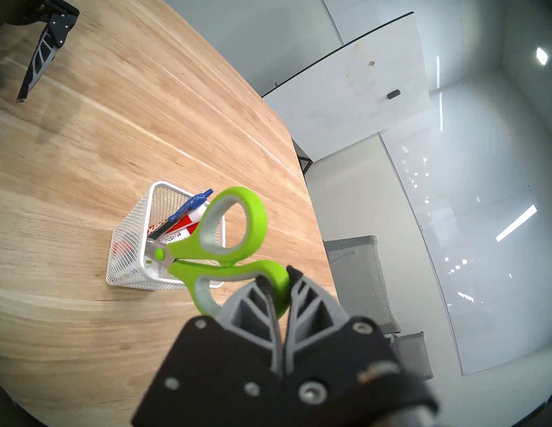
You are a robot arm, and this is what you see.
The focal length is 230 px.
[request] How far does the camera sit from the surface at [451, 257] (metres)?
[reply] It's about 2.0 m away.
[request] In terms of distance to the camera, which is greater: the surface at [110, 137] or the surface at [482, 272]?
[reply] My answer is the surface at [482, 272].
[request] I want to know how far the surface at [375, 102] is from the camera. Answer in metres.
[reply] 2.2 m, roughly.
[request] Tell me the distance from the camera to the surface at [324, 198]. Answer in metres.
[reply] The camera is 2.9 m from the surface at [324, 198].
[request] Camera-to-surface at [469, 54] range (metres)?
[reply] Depth: 1.9 m.
[request] Is the camera more than 4 m away from the surface at [313, 182]? Yes or no?
[reply] no
